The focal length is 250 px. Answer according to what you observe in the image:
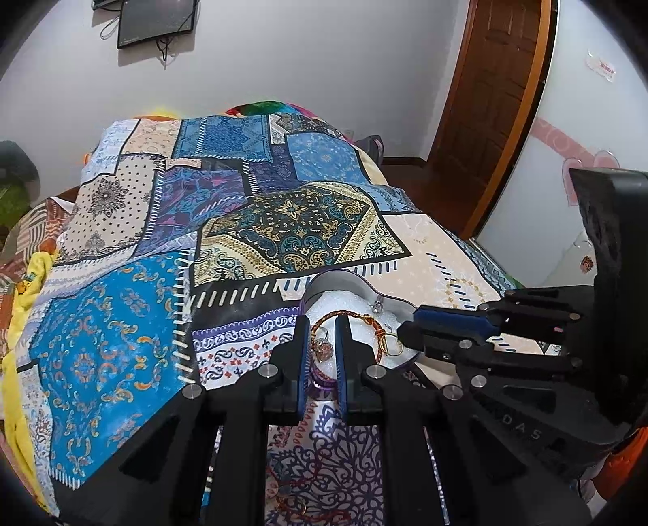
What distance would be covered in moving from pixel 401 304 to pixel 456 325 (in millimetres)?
63

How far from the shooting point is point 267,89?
44.60 inches

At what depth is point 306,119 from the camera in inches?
26.08

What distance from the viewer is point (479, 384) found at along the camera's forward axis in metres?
0.077

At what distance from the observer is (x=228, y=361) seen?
17.0 cm

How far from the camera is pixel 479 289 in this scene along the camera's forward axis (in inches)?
10.09

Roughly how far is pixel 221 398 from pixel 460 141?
7.067 feet

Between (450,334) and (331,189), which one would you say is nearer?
(450,334)

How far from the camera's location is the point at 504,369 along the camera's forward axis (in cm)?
8.1

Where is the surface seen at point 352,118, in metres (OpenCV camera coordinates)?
(0.192, -0.988, 1.520)

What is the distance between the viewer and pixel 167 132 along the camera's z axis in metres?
0.508

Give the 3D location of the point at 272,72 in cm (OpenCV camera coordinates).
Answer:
(-29.0, -104.3, 106.9)

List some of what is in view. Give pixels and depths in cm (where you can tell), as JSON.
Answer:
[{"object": "pink-stone ring", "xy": [324, 344]}, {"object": "wooden door", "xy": [486, 101], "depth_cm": 125.5}]

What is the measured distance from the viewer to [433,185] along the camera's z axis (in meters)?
1.919

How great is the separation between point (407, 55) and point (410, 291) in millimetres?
1868

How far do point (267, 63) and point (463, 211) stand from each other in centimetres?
168.9

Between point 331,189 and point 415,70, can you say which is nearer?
point 331,189

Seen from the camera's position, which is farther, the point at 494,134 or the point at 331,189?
the point at 494,134
